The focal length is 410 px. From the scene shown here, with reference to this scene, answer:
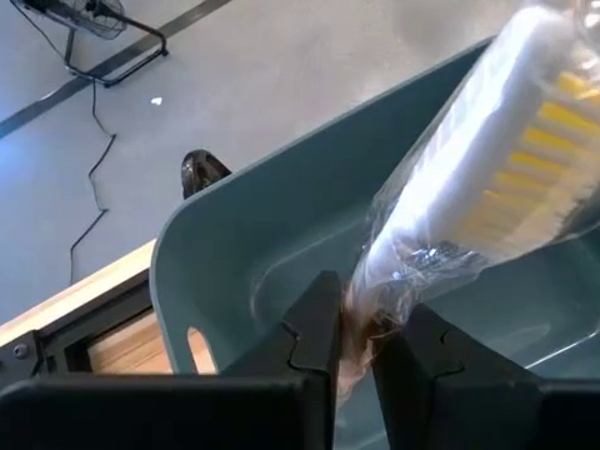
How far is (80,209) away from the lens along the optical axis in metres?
1.415

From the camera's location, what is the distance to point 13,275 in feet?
4.622

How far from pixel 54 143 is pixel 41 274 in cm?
50.8

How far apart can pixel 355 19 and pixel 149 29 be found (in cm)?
71.4

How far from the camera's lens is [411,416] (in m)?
0.066

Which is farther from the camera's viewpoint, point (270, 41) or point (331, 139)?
point (270, 41)

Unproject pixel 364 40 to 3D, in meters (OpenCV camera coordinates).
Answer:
(0.213, -0.606, 1.323)

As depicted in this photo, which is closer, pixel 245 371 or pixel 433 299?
pixel 245 371

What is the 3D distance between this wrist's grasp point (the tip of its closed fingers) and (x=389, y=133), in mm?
103

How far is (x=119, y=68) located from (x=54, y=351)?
156.8cm

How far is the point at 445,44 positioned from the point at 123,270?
1.278 meters

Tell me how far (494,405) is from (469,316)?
0.181 meters

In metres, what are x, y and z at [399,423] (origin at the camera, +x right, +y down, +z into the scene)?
(0.018, 0.037, 0.074)

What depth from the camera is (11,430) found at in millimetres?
36

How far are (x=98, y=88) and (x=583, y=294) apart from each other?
1.747m

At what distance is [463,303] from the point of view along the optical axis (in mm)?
210

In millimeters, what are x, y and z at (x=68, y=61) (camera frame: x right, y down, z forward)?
(-917, -646, 1629)

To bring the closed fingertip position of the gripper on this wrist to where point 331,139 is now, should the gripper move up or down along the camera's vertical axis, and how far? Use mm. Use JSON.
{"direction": "up", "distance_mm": 57}

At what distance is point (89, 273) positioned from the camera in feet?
4.315

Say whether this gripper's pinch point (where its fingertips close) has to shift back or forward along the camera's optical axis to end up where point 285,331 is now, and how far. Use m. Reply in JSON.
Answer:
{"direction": "back", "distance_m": 0.037}

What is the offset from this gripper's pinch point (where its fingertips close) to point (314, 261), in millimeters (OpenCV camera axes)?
(-6, 1, 123)

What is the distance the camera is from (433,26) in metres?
1.273

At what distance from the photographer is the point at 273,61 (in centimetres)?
139.2

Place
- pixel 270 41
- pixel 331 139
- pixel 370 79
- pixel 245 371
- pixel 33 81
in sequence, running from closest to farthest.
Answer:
pixel 245 371 < pixel 331 139 < pixel 370 79 < pixel 270 41 < pixel 33 81

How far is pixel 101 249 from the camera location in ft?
4.391

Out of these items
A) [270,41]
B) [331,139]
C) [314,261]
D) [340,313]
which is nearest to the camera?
[340,313]

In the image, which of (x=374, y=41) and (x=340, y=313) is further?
(x=374, y=41)
